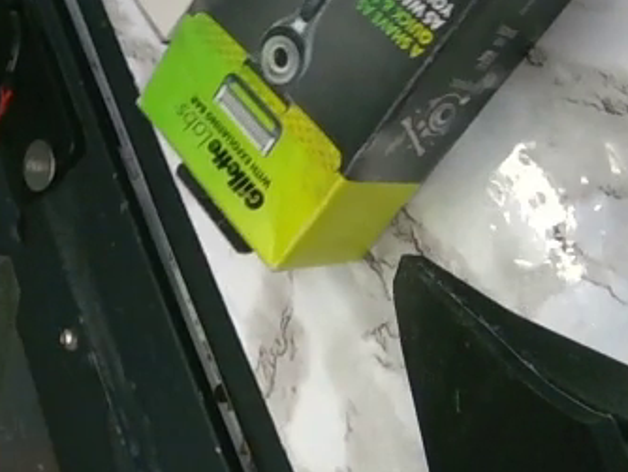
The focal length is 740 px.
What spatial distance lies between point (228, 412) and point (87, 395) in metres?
0.099

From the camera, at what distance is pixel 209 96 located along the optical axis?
0.271 metres

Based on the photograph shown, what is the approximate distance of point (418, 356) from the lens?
13.8cm

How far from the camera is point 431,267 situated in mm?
136

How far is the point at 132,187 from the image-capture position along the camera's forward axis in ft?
1.261

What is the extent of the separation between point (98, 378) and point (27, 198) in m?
0.119

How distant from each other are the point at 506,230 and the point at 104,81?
0.782 ft

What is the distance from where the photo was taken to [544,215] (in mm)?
255

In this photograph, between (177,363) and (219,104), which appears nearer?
(219,104)

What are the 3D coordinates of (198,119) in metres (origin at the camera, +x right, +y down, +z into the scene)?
(-0.044, -0.044, 0.274)

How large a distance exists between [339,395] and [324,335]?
25 mm

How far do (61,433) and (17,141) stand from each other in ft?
0.565

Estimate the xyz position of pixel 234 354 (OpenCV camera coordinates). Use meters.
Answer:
(-0.037, 0.054, 0.343)

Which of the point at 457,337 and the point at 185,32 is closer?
the point at 457,337

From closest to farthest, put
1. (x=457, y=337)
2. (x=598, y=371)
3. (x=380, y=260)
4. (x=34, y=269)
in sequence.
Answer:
(x=598, y=371), (x=457, y=337), (x=380, y=260), (x=34, y=269)

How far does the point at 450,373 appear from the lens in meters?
0.118

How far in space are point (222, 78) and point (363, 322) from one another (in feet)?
0.362

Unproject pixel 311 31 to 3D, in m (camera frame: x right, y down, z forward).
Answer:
(-0.001, -0.068, 0.241)

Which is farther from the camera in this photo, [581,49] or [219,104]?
[219,104]

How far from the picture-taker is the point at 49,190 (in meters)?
0.416

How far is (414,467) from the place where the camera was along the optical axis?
289 millimetres

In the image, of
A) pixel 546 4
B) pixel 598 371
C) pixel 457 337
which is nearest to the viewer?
pixel 598 371

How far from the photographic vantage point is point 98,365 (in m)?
0.393
